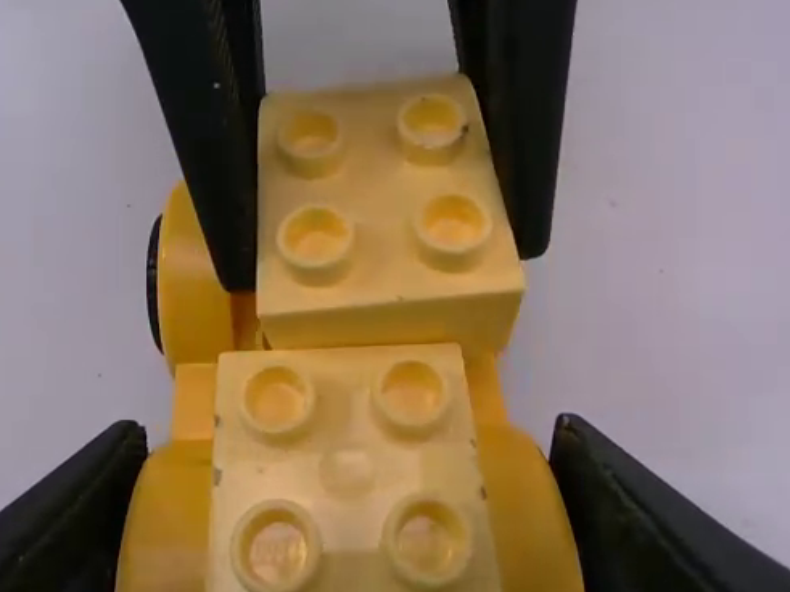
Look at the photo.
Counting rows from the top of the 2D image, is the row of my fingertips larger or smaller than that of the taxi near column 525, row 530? smaller
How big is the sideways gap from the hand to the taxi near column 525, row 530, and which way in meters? right: 0.021
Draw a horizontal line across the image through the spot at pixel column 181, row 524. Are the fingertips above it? yes
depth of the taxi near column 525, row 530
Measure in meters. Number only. 0.074
